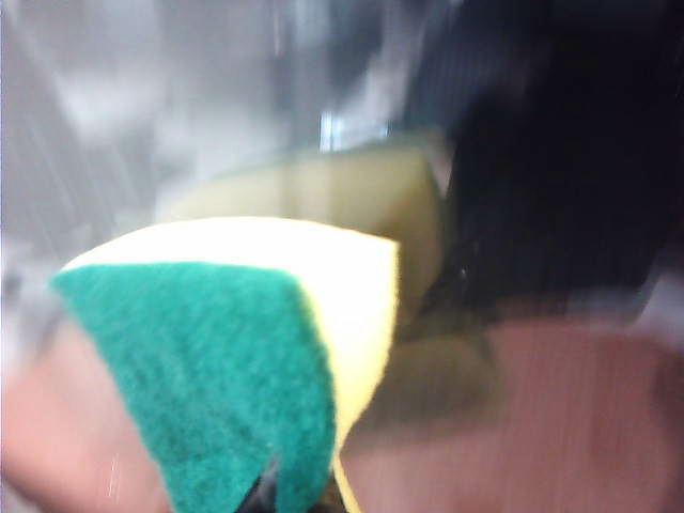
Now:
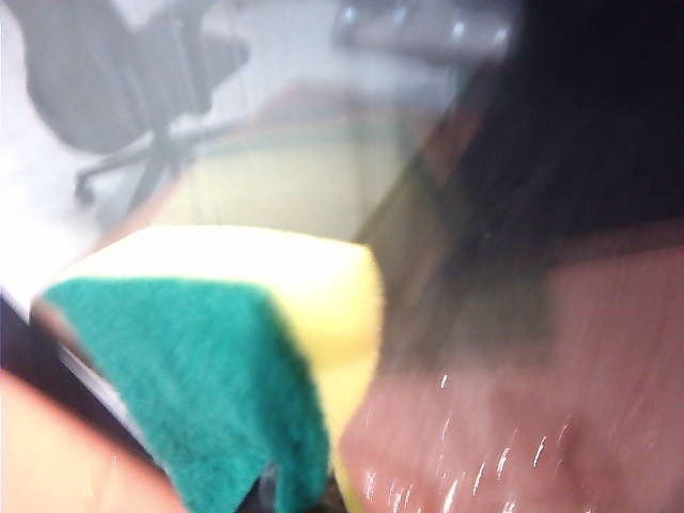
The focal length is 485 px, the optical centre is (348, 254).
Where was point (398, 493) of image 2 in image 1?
out of view
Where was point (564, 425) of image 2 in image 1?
out of view
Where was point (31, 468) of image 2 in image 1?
out of view
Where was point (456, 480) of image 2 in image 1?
out of view
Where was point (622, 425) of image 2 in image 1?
out of view
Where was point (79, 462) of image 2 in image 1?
out of view
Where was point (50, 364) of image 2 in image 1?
out of view
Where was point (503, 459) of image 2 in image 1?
out of view
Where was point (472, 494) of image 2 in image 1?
out of view
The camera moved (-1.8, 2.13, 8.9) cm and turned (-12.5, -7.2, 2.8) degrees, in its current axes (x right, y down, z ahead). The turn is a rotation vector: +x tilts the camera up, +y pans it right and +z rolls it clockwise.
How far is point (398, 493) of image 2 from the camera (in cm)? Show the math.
Same point in image 1: out of view, so can't triangulate
Estimated depth ≈ 33.4 cm
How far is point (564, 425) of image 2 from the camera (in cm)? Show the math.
Same point in image 1: out of view, so can't triangulate
Estimated depth ≈ 35.1 cm
